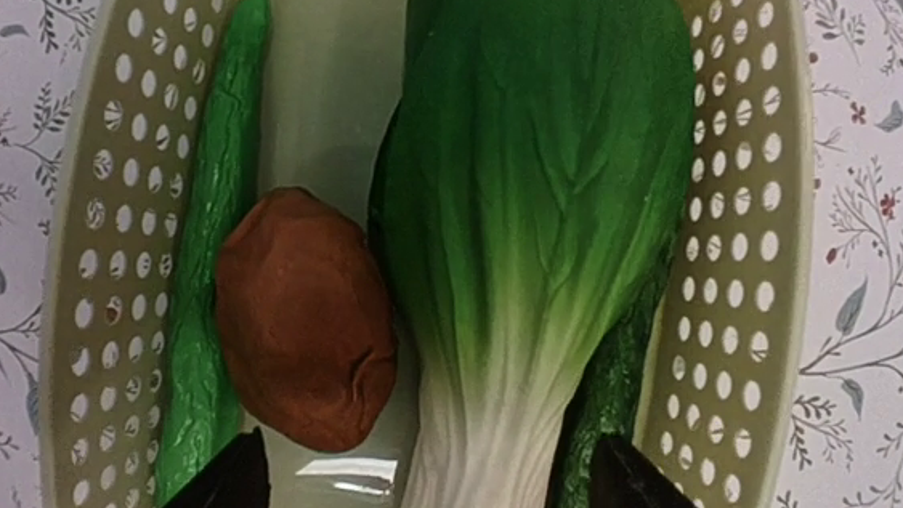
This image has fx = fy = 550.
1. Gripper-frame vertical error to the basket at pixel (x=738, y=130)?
3.4 cm up.
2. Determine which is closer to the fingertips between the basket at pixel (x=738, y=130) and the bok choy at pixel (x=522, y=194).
The bok choy.
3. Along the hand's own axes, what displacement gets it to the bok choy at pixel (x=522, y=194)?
2.5 cm right / 2.2 cm up / 6.8 cm forward.
